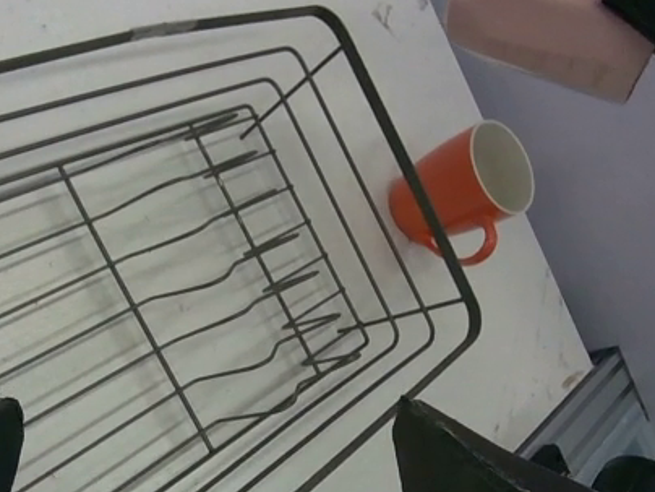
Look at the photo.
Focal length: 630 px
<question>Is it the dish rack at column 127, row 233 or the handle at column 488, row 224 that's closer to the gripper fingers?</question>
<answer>dish rack</answer>
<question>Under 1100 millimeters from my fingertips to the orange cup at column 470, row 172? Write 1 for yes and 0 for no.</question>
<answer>1</answer>
